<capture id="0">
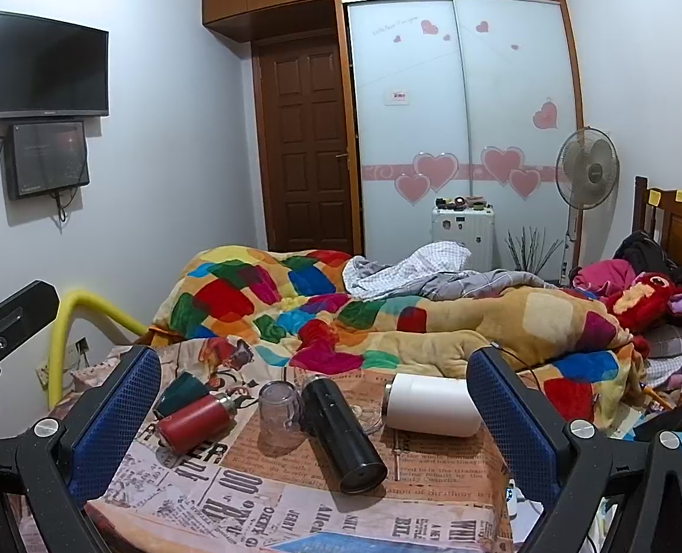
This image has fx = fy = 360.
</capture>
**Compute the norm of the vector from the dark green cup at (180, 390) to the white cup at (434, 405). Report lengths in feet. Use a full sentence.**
Between the dark green cup at (180, 390) and the white cup at (434, 405), the distance is 1.3 feet.

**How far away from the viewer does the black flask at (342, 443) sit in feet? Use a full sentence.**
The range from the camera to the black flask at (342, 443) is 1.4 feet.

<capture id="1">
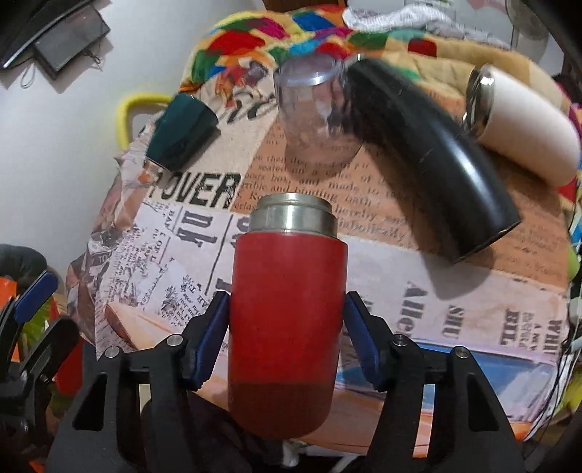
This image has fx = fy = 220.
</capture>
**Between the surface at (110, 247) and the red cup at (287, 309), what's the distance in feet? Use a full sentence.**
The segment joining the surface at (110, 247) and the red cup at (287, 309) has a length of 1.5 feet.

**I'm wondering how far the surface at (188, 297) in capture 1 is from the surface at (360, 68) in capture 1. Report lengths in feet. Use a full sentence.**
Measured in 3D, the distance from the surface at (360, 68) in capture 1 to the surface at (188, 297) in capture 1 is 0.9 feet.

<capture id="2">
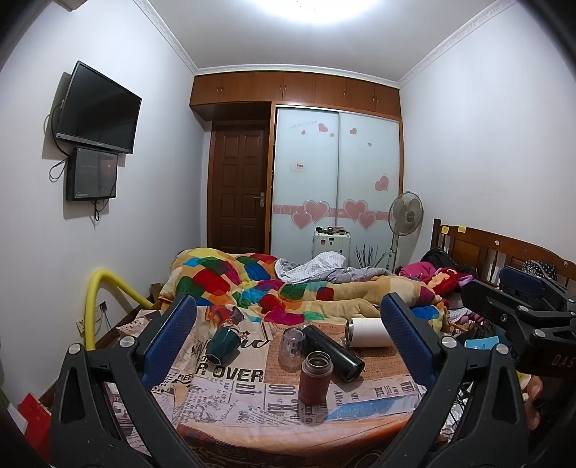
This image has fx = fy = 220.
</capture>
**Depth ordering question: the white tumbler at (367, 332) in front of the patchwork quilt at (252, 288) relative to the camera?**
Yes

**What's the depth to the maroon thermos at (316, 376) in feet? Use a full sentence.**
The photo places the maroon thermos at (316, 376) at a depth of 1.1 feet.

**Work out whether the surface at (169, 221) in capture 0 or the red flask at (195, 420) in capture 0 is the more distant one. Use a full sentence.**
Between the surface at (169, 221) in capture 0 and the red flask at (195, 420) in capture 0, the one lying at greater depth is the surface at (169, 221) in capture 0.

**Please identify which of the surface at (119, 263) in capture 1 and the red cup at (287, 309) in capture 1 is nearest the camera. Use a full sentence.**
Looking at the surface at (119, 263) in capture 1 and the red cup at (287, 309) in capture 1, the camera sits closer to the red cup at (287, 309) in capture 1.

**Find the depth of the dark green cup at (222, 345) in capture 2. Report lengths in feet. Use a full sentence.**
The depth of the dark green cup at (222, 345) in capture 2 is 1.5 feet.

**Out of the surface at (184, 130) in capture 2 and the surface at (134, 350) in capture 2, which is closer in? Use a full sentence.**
When the surface at (184, 130) in capture 2 and the surface at (134, 350) in capture 2 are compared by distance to the camera, the closer is the surface at (134, 350) in capture 2.

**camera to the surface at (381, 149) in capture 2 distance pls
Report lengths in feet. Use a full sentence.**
The z-distance from the camera to the surface at (381, 149) in capture 2 is 7.5 feet.

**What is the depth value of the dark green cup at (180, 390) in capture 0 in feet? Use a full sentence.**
From where the picture was taken, the dark green cup at (180, 390) in capture 0 is about 1.7 feet away.

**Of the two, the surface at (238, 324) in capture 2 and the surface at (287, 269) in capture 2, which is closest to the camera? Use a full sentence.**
Comparing the surface at (238, 324) in capture 2 with the surface at (287, 269) in capture 2, the nearer to the camera is the surface at (238, 324) in capture 2.

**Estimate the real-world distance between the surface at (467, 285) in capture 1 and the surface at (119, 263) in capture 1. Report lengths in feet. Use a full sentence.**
The vector from the surface at (467, 285) in capture 1 to the surface at (119, 263) in capture 1 has a length of 1.2 feet.

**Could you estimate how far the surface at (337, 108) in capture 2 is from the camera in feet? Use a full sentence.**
From the lens, the surface at (337, 108) in capture 2 is about 7.2 feet away.

